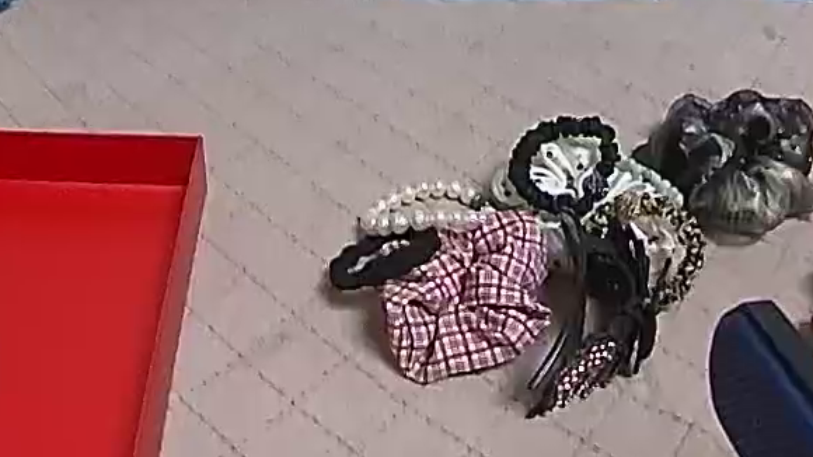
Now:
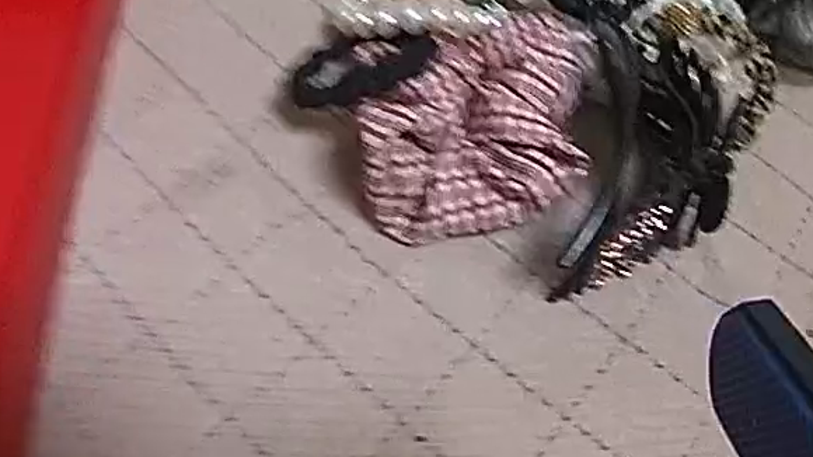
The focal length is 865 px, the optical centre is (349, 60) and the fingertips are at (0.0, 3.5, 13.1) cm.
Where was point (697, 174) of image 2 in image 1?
[636, 319]
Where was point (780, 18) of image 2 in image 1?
[713, 195]
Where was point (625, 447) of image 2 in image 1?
out of view
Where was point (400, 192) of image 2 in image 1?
[413, 345]
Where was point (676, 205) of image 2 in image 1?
[623, 343]
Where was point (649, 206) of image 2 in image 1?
[599, 344]
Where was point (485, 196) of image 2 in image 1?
[476, 345]
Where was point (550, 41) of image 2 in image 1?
[525, 230]
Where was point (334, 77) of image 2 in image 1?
[363, 266]
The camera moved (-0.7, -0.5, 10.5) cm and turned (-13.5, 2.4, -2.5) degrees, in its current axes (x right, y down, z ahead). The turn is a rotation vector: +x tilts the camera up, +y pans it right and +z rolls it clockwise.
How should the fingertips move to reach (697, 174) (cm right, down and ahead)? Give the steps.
In image 1: (636, 319)
Lens distortion: noticeable, but triangulation still works here
Corrected for the turn = (636, 319) rotated by (13.5, -2.4, 2.5) degrees = (579, 117)
Shift in x = 579 - 697 = -118 px
Pixels from centre = 579 - 349 = 230 px
Depth = (focal length × move right - pixels from centre × move ahead) / shift = (865 × (-0.7) - 230 × 10.5) / (-118) = (-605.5 - 2415) / (-118) = -3020.5 / (-118) = 25.6 cm
Right of the camera ≈ 11.0 cm
Down from the camera ≈ 3.6 cm
From the fingertips = (right, down, depth) - fingertips = (11.0, 3.6, 25.6) - (0.0, 3.5, 13.1) = (11.0, 0.1, 12.5) cm
Is that point where the fingertips would close? no
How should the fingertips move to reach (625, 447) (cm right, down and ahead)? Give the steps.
In image 1: out of view, so can't triangulate
Estimated depth ≈ 21.3 cm
Right of the camera ≈ 7.6 cm
Down from the camera ≈ 10.7 cm
From the fingertips = (right, down, depth) - fingertips = (7.6, 10.7, 21.3) - (0.0, 3.5, 13.1) = (7.6, 7.2, 8.2) cm
Is that point where the fingertips would close? no
